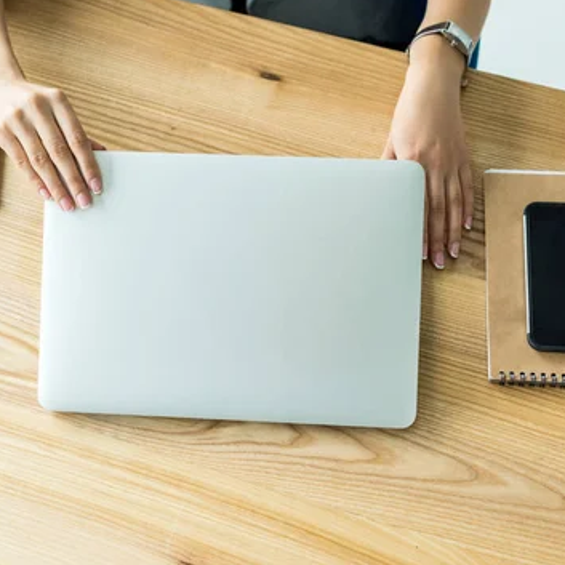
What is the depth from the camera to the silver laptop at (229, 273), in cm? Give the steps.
Opposite edges: (40, 290), (421, 290)
Real size parallel to the image plane ≈ 32.4 cm
Size in pixels = 421 - 40 = 381 px
Focal length ≈ 870 px
Depth = focal length × real size / size in pixels = 870 × 32.4 / 381 = 74.0 cm
